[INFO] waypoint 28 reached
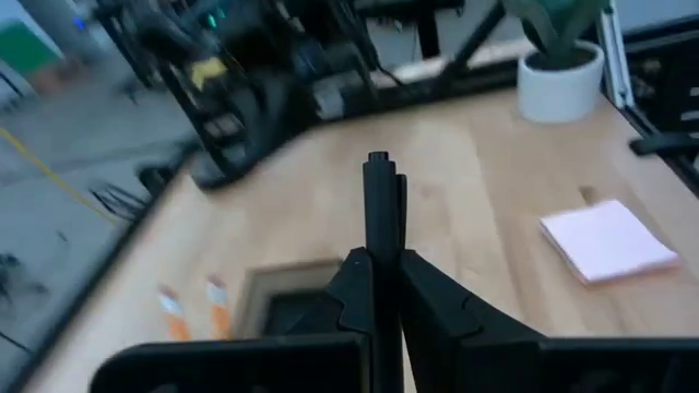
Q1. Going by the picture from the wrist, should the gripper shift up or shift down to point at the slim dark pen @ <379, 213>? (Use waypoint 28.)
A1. It has to go up to point at the slim dark pen @ <379, 213>.

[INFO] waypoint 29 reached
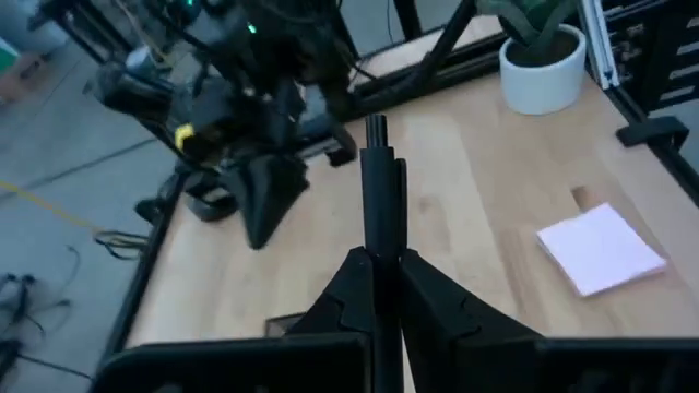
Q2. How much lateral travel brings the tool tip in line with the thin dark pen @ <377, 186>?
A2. 0.3 cm left, more or less.

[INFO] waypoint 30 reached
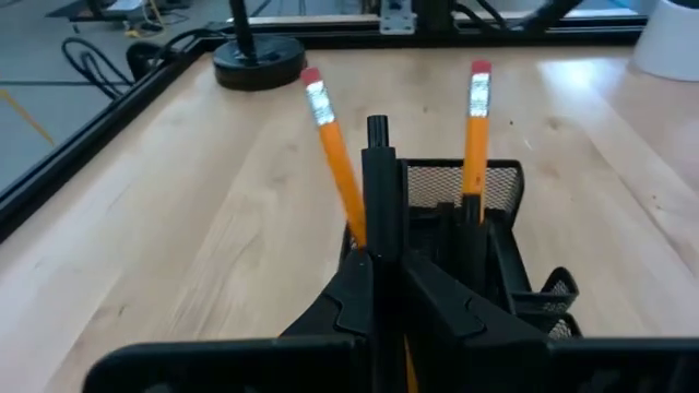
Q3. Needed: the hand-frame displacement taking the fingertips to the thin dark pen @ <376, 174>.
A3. 0.3 cm left, 2.7 cm up and 0.2 cm forward to get there.

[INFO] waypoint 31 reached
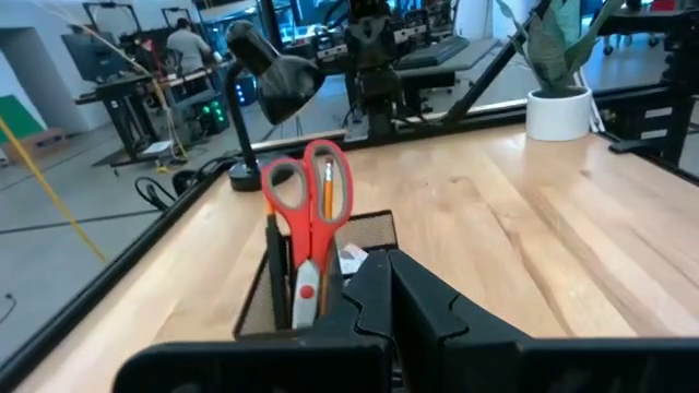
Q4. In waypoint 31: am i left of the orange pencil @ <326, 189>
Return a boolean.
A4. False

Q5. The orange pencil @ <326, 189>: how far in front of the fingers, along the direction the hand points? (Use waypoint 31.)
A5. 16.9 cm forward.

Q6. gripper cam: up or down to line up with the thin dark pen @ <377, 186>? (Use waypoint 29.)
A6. Up from the camera's view.

